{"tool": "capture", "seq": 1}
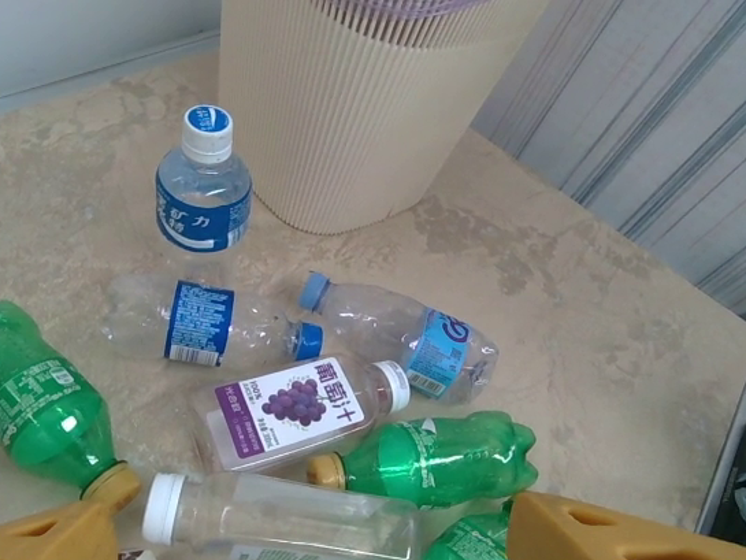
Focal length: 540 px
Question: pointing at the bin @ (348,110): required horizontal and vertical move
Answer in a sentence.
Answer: Shift it 0.030 metres to the right and 0.042 metres up.

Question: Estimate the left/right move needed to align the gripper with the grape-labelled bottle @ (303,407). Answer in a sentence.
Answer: It comes to 0.002 metres to the left.

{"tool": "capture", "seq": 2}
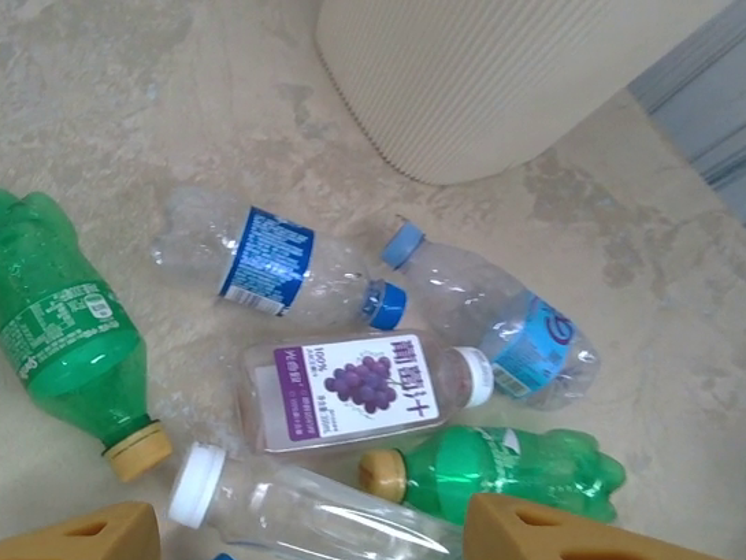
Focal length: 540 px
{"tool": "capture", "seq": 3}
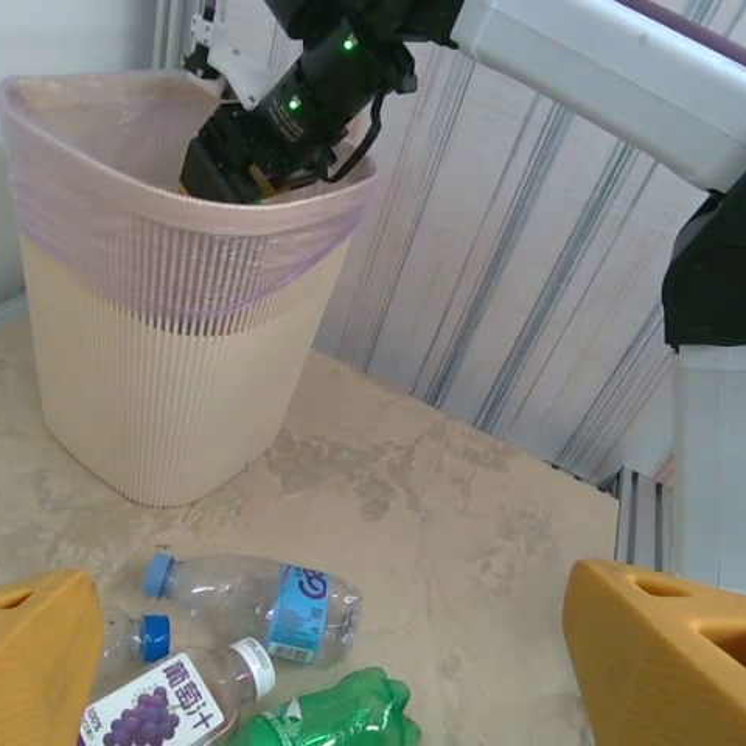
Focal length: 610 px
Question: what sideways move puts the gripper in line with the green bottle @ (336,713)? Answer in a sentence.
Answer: It's 0.007 metres to the right.

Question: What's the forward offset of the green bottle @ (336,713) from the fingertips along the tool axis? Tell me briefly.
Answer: Something like 0.175 metres.

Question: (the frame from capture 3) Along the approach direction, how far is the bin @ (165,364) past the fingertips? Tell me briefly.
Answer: Looks like 0.320 metres.

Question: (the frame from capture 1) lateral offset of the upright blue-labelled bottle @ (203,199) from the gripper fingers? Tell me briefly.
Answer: Something like 0.067 metres to the left.

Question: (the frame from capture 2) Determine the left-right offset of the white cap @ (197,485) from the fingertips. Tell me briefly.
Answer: Something like 0.051 metres to the left.

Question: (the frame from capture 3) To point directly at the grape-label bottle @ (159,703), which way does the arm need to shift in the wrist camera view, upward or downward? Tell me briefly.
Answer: Down, in the camera frame.

